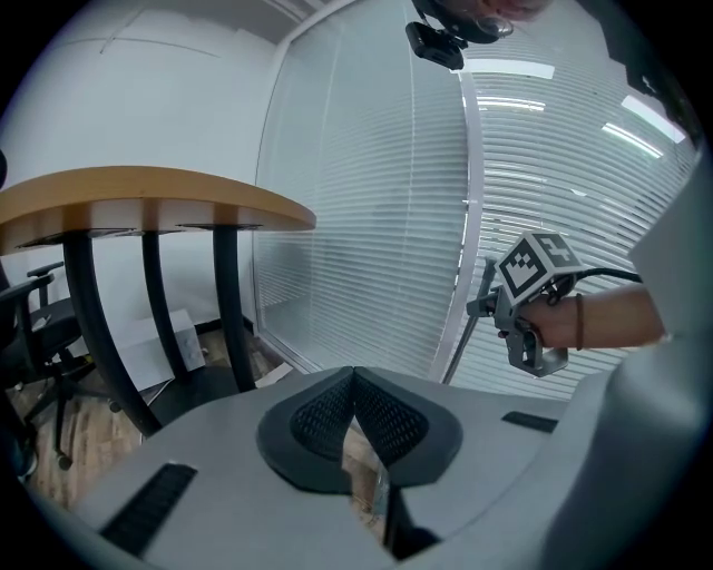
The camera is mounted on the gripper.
Point (364, 283) — depth? Round it. -> Its depth is about 52 centimeters.
I wonder if point (323, 357) is further away from the camera than point (430, 279). -> yes
how far apart point (497, 347) and point (345, 308)
Round it. -> Around 47 centimeters.
Depth of point (345, 308) from the viewer? Round it. -> 58 centimeters.
Point (251, 251) vs point (440, 278): is the first one farther from the camera? -> yes
I want to know how far point (497, 347) is from the camera. Round it. -> Looks like 33 centimeters.
Estimate the true distance between point (323, 357) and point (364, 283). Round it. -> Just about 41 centimeters.
